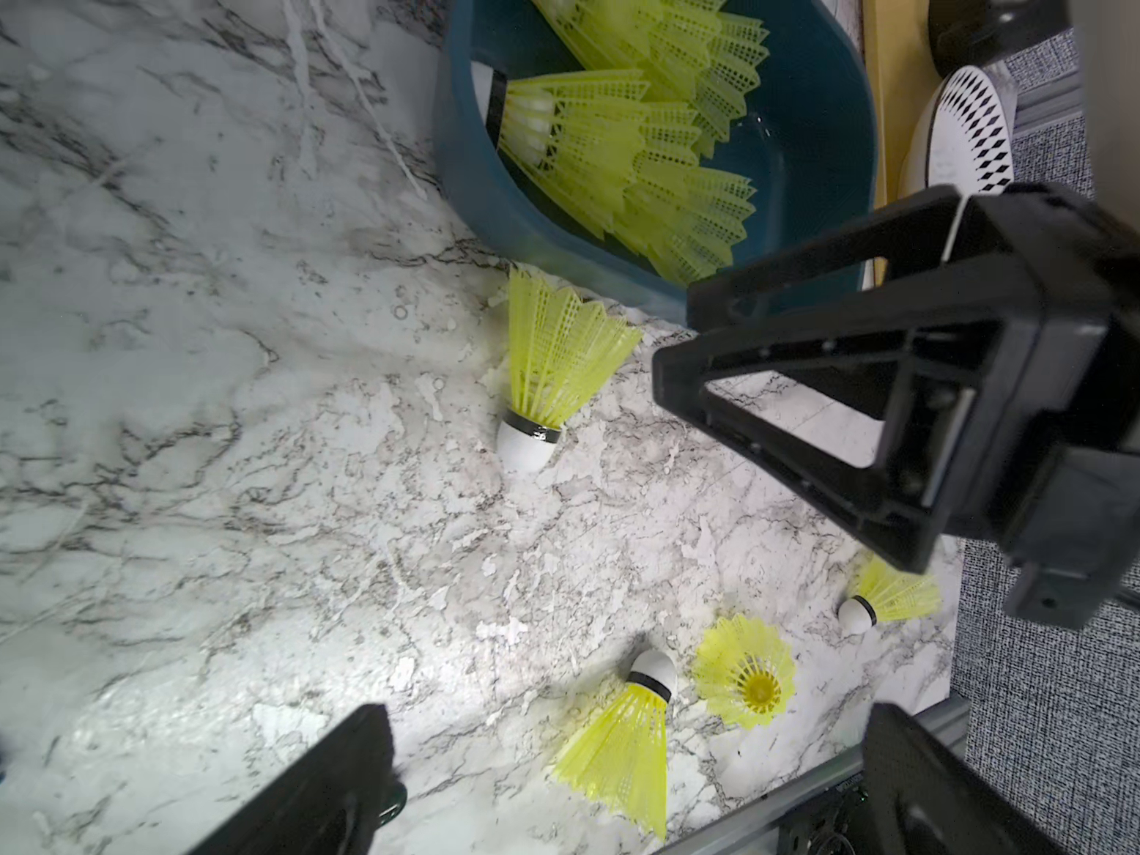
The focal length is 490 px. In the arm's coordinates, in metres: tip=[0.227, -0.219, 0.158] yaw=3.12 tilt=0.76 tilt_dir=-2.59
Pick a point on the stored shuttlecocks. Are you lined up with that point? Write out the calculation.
Stored shuttlecocks: pixel (625, 152)
Going straight down, the gripper lands at: (405, 551)
Error right in the picture ~ 0.081 m
Error up in the picture ~ 0.157 m
Picture right, in the arm's axes = (cos(yaw), sin(yaw)) = (cos(3.12), sin(3.12)) = (-1.000, 0.022)
Picture up, in the arm's axes = (-sin(yaw), cos(yaw)) = (-0.022, -1.000)
Move = error right * picture right + error up * picture up = 0.081 * (-1.000, 0.022) + 0.157 * (-0.022, -1.000) = (-0.084, -0.155) m
Goal = tip + move = (0.227, -0.219) + (-0.084, -0.155) = (0.143, -0.374) m
Distance to move = sqrt((-0.084)**2 + (-0.155)**2) = 0.176 m
Lined up (within 0.02 m)? 0.176 >= 0.02, so no
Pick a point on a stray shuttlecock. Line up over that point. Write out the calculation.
Stray shuttlecock: pixel (555, 365)
Going straight down, the gripper lands at: (405, 551)
Error right in the picture ~ 0.050 m
Error up in the picture ~ 0.073 m
Picture right, in the arm's axes = (cos(yaw), sin(yaw)) = (cos(3.12), sin(3.12)) = (-1.000, 0.022)
Picture up, in the arm's axes = (-sin(yaw), cos(yaw)) = (-0.022, -1.000)
Move = error right * picture right + error up * picture up = 0.050 * (-1.000, 0.022) + 0.073 * (-0.022, -1.000) = (-0.052, -0.072) m
Goal = tip + move = (0.227, -0.219) + (-0.052, -0.072) = (0.175, -0.291) m
Distance to move = sqrt((-0.052)**2 + (-0.072)**2) = 0.089 m
Lined up already (within 0.02 m)? 0.089 >= 0.02, so no
